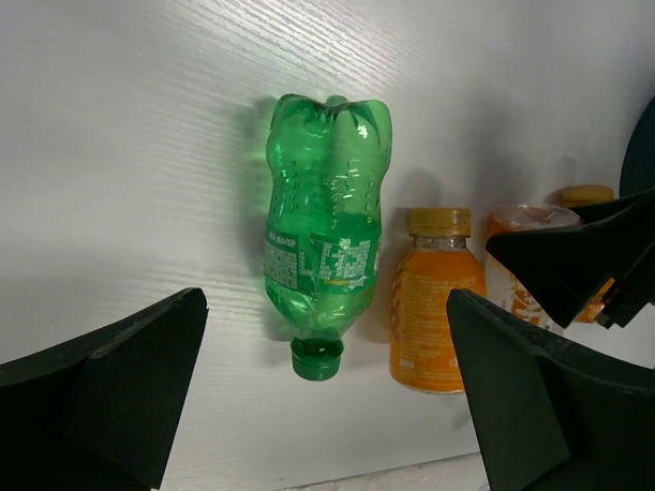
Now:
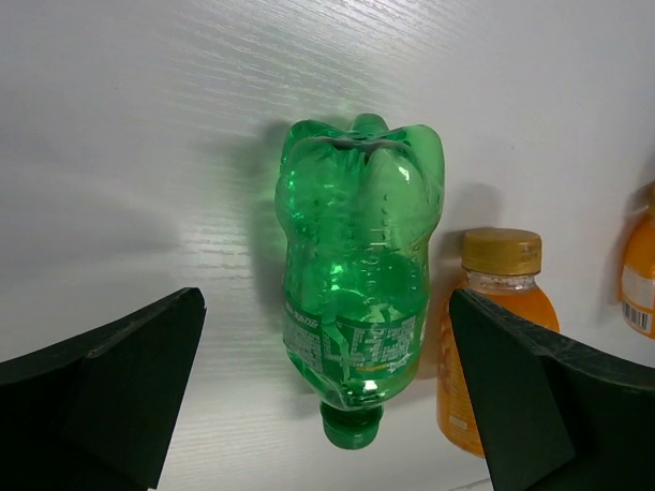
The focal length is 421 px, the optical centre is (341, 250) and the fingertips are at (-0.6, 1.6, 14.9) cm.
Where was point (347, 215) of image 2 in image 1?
[320, 158]
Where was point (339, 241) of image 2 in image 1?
[314, 178]
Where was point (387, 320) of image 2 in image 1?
[349, 239]
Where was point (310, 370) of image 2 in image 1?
[285, 299]
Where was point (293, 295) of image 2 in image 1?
[276, 223]
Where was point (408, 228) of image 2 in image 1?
[366, 172]
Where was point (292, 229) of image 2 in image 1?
[278, 169]
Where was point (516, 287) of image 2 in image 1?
[451, 247]
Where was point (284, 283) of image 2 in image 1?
[268, 219]
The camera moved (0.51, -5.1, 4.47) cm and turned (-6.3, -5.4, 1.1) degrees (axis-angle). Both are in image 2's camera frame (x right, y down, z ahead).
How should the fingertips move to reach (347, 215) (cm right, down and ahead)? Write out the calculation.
Same point in image 1: (320, 158)
Lens distortion: small
With the camera's turn undone = (320, 158) rotated by (6.3, 5.4, -1.1) degrees = (357, 108)
Disparity in y = 108 - 215 = -107 px
Pixels from centre = 108 - 250 = -142 px
Depth = (focal length * move down - pixels from centre * move ahead) / disparity = (421 * (-5.1) - (-142) * 4.47) / (-107) = (-2147.1 - (-634.74)) / (-107) = -1512.36 / (-107) = 14.1 cm
Right of the camera = (x - centre x) * depth / focal length = (347 - 341) * 14.1 / 421 = 0.2 cm
Down from the camera = (y - centre y) * depth / focal length = (215 - 250) * 14.1 / 421 = -1.2 cm
From the fingertips = (right, down, depth) - fingertips = (0.2, -1.2, 14.1) - (-0.6, 1.6, 14.9) = (0.8, -2.8, -0.8) cm
Between the fingers? no
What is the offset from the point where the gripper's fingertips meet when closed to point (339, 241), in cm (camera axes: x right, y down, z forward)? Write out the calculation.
Same point in image 1: (314, 178)
Lens distortion: small
With the camera's turn undone = (314, 178) rotated by (6.3, 5.4, -1.1) degrees = (352, 130)
Disparity in y = 130 - 241 = -111 px
Pixels from centre = 130 - 250 = -120 px
Depth = (focal length * move down - pixels from centre * move ahead) / disparity = (421 * (-5.1) - (-120) * 4.47) / (-111) = (-2147.1 - (-536.4)) / (-111) = -1610.7 / (-111) = 14.5 cm
Right of the camera = (x - centre x) * depth / focal length = (339 - 341) * 14.5 / 421 = -0.1 cm
Down from the camera = (y - centre y) * depth / focal length = (241 - 250) * 14.5 / 421 = -0.3 cm
From the fingertips = (right, down, depth) - fingertips = (-0.1, -0.3, 14.5) - (-0.6, 1.6, 14.9) = (0.5, -1.9, -0.4) cm
Between the fingers? maybe
